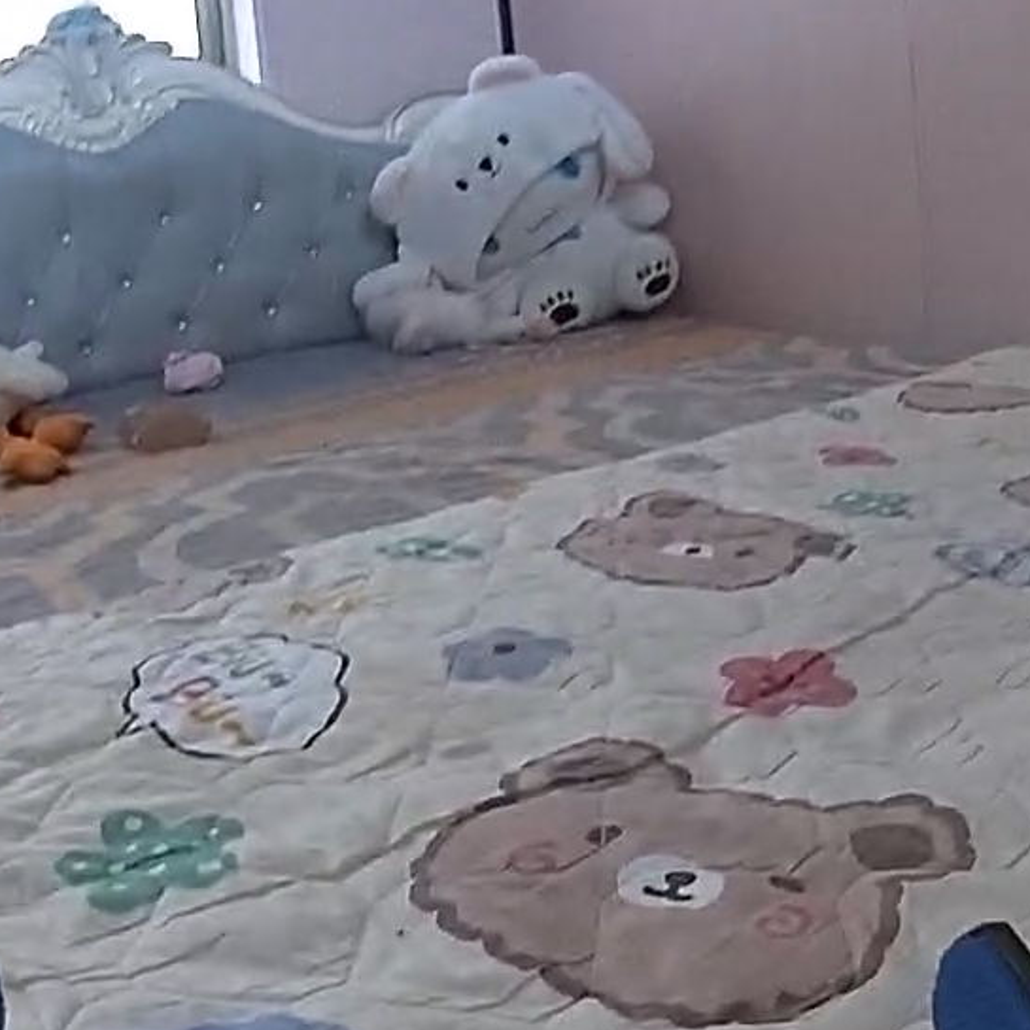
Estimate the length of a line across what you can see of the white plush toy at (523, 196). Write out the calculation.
True size ~ 57.2 cm
Endpoints: (376, 216), (649, 179)
Size in pixels = sqrt((649 - 376)**2 + (216 - 179)**2) = 275 px
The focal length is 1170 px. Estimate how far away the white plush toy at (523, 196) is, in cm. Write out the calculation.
Depth = focal length * true size / size in pixels = 1170 * 57.2 / 275 = 243.4 cm
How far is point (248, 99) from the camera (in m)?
2.245
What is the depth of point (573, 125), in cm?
216.3
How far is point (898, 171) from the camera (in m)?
1.808
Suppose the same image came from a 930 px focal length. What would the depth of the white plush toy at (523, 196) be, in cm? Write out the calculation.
Depth = focal length * true size / size in pixels = 930 * 57.2 / 275 = 193.4 cm
